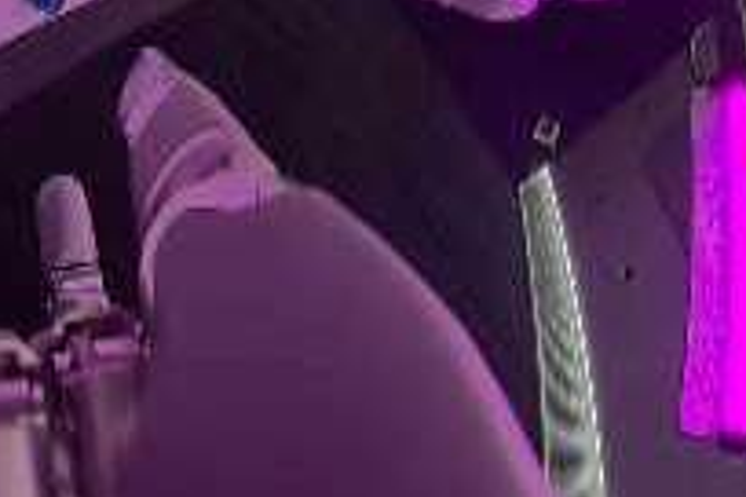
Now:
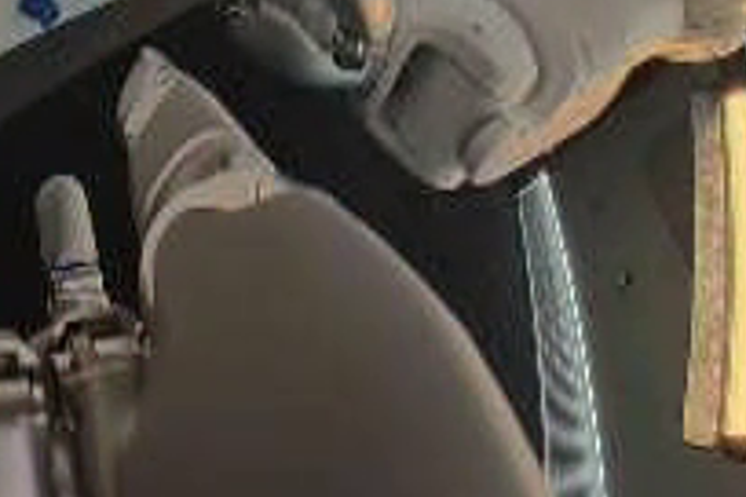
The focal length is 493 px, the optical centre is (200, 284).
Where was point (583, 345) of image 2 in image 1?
[583, 338]
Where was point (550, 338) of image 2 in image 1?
[550, 327]
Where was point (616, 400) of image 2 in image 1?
[615, 396]
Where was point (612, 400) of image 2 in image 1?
[612, 396]
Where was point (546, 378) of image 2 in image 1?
[546, 372]
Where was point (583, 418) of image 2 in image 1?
[582, 415]
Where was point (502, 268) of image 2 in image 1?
[504, 262]
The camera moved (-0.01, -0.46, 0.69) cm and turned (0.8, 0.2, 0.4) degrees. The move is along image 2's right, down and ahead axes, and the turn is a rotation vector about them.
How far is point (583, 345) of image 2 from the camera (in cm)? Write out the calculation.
Match in image 1: (583, 338)
Lens distortion: too large to triangulate
Estimated depth ≈ 178.6 cm
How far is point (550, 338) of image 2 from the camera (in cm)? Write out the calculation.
Match in image 1: (550, 327)
Lens distortion: too large to triangulate
Estimated depth ≈ 198.3 cm
